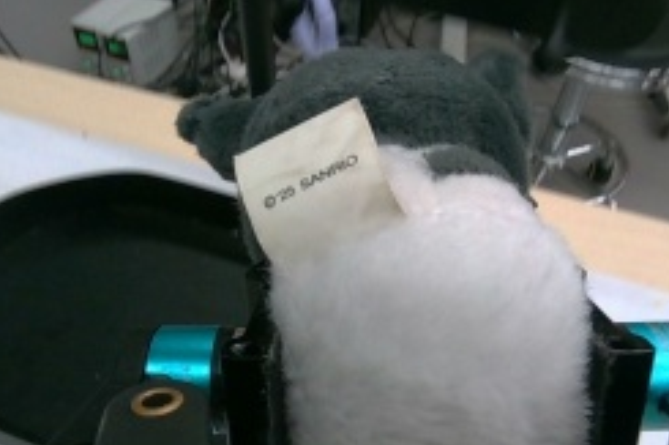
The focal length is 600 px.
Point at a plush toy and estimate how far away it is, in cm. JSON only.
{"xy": [430, 315], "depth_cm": 7.2}
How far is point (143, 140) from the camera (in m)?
0.427
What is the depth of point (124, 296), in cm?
31.5
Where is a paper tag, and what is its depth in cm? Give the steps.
Position in the image: (320, 203)
Edges: (250, 210), (379, 158)
Size in pixels = sqrt((379 - 250)^2 + (210 - 158)^2) = 139 px
Actual size ≈ 1.9 cm
Distance from the camera = focal length * actual size / size in pixels = 600 * 1.9 / 139 = 8.2 cm
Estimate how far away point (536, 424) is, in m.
0.075
